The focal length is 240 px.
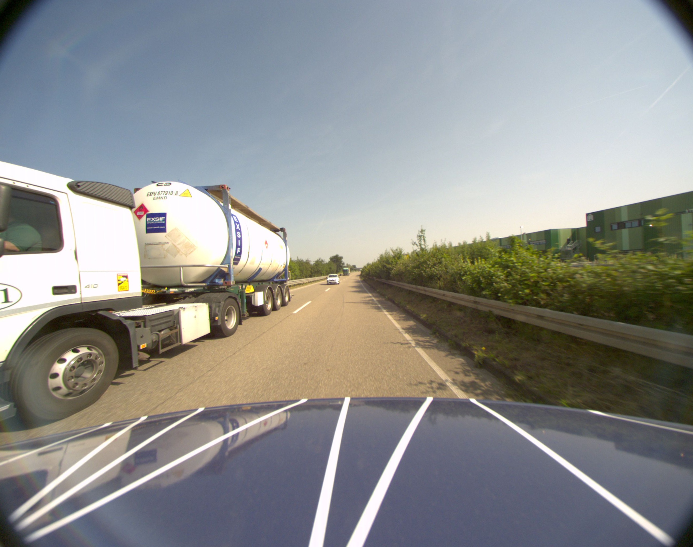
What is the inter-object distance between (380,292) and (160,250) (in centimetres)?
1339

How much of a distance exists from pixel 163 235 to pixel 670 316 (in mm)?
8328

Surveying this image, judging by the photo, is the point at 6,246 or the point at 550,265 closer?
the point at 6,246

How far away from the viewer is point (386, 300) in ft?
44.5

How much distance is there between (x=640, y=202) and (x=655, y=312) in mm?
78703

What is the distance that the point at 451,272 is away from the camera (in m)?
8.52

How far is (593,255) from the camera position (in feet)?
8.85

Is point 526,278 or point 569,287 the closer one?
point 569,287

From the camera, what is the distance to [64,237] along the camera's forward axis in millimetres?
3047

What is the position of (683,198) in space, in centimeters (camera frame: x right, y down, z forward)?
(6361, -1478, 4611)

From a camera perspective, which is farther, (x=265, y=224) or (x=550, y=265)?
(x=265, y=224)

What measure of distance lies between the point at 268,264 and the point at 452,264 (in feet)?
23.2

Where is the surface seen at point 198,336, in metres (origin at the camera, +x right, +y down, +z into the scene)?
(-3.14, 1.26, 5.11)

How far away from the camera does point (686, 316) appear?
2.32 meters

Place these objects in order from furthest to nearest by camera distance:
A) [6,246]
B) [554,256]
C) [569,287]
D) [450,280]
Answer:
[450,280] → [554,256] → [569,287] → [6,246]

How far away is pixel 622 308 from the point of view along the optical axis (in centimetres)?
290

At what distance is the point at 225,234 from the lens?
6.27m

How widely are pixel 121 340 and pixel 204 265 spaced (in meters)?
2.59

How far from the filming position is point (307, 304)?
1360 centimetres

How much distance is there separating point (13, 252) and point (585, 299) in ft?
20.7

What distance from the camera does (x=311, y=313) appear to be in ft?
34.3

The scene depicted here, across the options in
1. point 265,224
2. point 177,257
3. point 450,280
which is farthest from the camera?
point 265,224

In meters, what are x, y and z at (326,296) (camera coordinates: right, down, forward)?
(-1.55, 1.46, 17.74)
